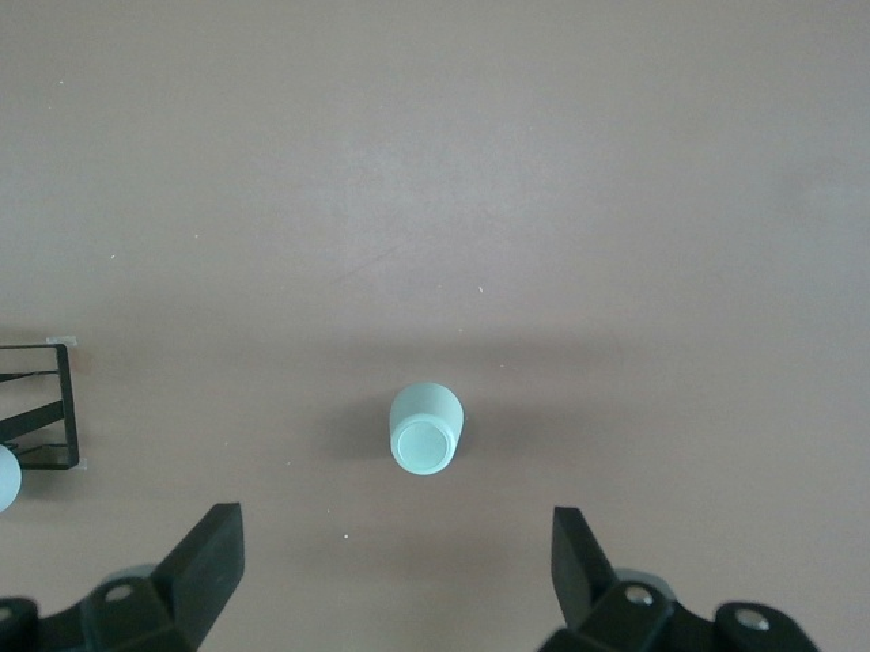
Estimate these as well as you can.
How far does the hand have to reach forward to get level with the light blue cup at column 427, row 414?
0.286 m.
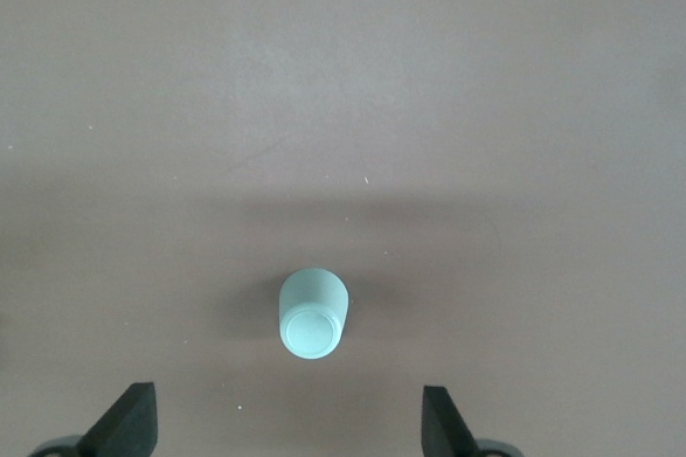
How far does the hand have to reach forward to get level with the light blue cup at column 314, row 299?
0.249 m.
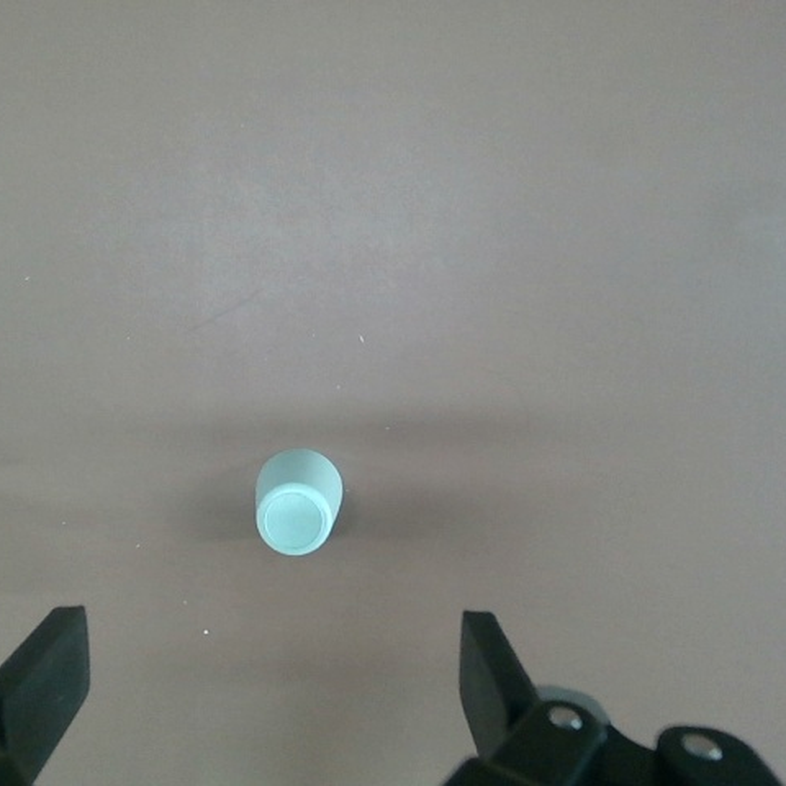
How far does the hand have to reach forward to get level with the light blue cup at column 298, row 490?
0.294 m.
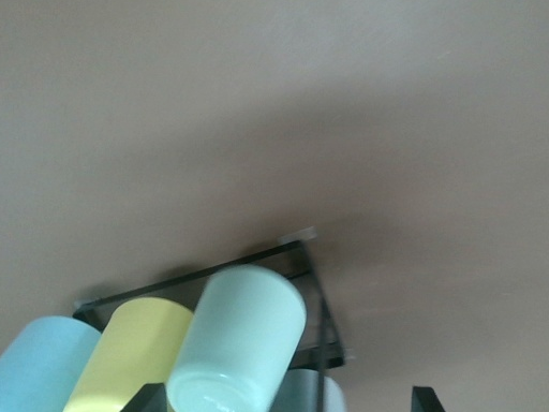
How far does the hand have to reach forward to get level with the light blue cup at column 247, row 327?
0.077 m.
